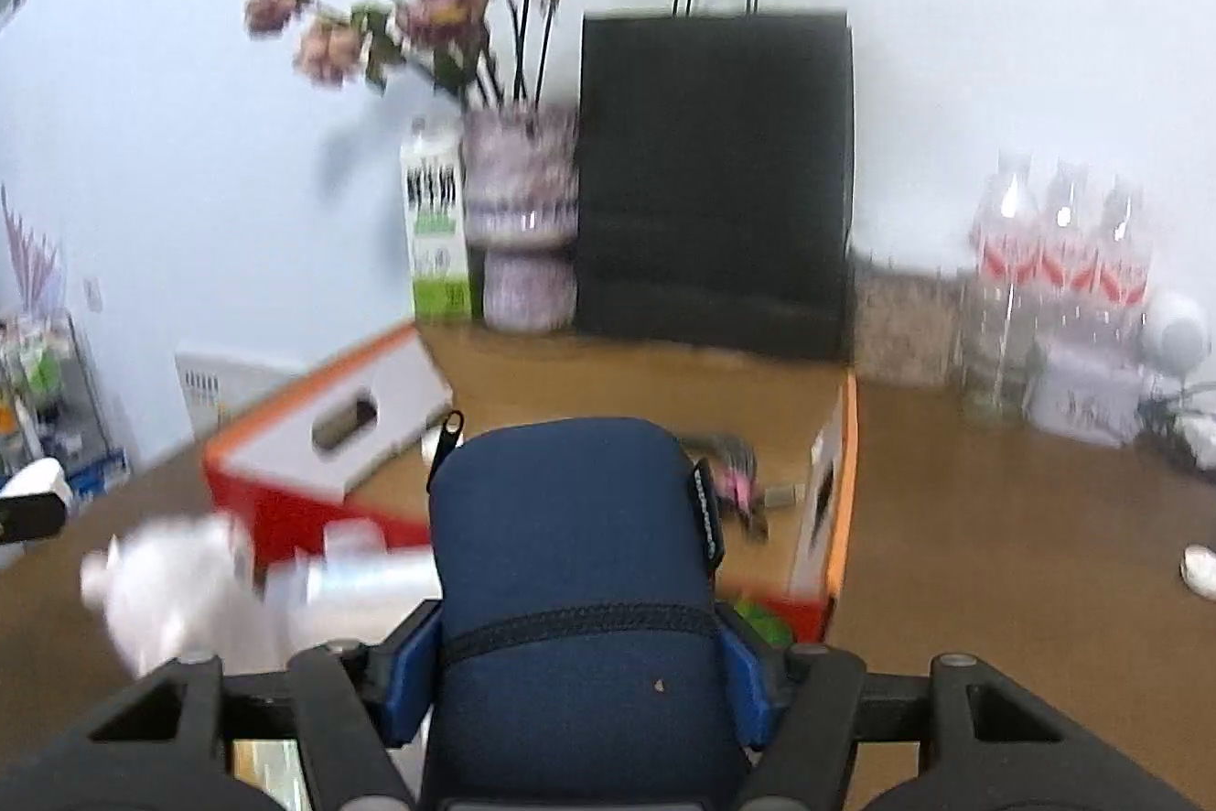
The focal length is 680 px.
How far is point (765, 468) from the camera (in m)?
0.45
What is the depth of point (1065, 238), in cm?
49.0
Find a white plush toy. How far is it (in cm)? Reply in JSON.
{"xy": [166, 600], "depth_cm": 17.9}
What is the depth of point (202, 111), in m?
0.93
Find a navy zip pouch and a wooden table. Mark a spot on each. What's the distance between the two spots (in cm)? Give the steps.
Navy zip pouch: at (577, 572), depth ≈ 12.5 cm
Wooden table: at (1035, 526), depth ≈ 37.4 cm
Offset in the image plane ≈ 30.2 cm
Depth offset = 37.4 - 12.5 = 24.9 cm
Straight-line distance = √(offset in the image plane² + depth offset²) = √(30.2² + 24.9²) = 39.1 cm
